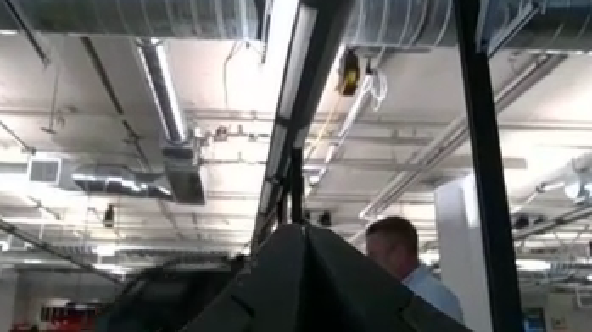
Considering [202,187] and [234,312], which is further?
[202,187]

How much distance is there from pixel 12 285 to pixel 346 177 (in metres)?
3.554

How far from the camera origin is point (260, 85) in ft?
12.833

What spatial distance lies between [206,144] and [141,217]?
62.02 inches

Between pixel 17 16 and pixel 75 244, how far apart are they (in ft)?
11.710

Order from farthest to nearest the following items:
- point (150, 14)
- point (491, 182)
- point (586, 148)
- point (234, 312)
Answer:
point (586, 148) > point (150, 14) > point (491, 182) > point (234, 312)

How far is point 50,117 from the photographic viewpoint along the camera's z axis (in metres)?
4.396

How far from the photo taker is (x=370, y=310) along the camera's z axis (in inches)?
2.75

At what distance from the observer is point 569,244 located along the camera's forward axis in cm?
600.3

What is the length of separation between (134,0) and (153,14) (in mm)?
106

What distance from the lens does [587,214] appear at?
17.998ft

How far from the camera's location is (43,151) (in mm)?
5022

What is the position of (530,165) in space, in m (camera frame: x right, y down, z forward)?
(2.122, -0.009, 5.142)

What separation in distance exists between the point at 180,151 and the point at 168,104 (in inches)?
29.97

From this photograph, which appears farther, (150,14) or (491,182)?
(150,14)

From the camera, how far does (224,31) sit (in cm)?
267.4

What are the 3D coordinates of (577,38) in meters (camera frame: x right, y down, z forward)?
(1.355, -0.620, 2.722)

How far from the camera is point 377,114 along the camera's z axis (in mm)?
4414

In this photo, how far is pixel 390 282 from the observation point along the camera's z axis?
7.9 centimetres

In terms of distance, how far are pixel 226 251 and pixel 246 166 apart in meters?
1.255

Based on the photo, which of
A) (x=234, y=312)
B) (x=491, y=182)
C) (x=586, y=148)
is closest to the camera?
(x=234, y=312)

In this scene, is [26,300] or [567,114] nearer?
[567,114]

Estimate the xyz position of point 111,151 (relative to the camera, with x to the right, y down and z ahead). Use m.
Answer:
(-1.742, -0.135, 5.057)
